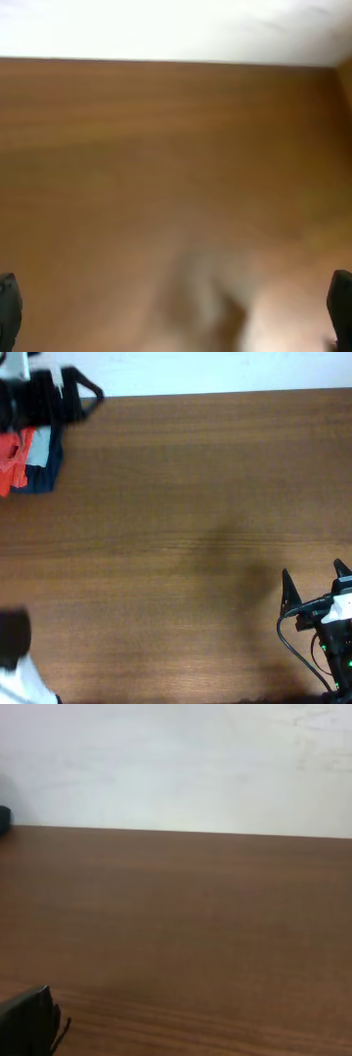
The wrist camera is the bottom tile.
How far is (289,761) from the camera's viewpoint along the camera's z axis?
53.4 cm

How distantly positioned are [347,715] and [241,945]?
0.371 metres

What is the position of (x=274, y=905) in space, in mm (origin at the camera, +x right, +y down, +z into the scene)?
(121, 31, 422)

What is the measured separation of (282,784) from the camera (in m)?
0.555

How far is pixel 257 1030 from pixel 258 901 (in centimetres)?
18.4

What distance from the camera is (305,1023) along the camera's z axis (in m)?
0.277

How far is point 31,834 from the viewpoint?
69.1 centimetres

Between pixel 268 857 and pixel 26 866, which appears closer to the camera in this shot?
pixel 268 857

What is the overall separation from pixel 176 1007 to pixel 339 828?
0.420 metres

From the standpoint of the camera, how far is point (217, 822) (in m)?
0.621

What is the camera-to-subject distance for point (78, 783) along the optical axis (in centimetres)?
66.2

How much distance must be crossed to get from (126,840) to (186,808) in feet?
0.390

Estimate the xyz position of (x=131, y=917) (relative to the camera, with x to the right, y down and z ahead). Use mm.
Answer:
(-50, 44, 428)

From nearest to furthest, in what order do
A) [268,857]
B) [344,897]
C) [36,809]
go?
[344,897]
[268,857]
[36,809]

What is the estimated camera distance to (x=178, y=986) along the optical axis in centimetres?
32.8

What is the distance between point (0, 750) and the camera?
0.677 metres

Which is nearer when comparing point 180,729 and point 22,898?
point 22,898

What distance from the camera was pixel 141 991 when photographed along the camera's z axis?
1.076 feet

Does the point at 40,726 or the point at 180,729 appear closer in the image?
the point at 180,729

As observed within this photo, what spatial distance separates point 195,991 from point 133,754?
0.430 metres

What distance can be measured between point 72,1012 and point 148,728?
444 mm

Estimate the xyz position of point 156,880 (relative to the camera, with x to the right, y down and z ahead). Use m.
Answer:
(-0.026, 0.001, 0.502)

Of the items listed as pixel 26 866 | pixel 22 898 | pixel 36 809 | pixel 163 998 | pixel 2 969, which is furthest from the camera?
pixel 36 809
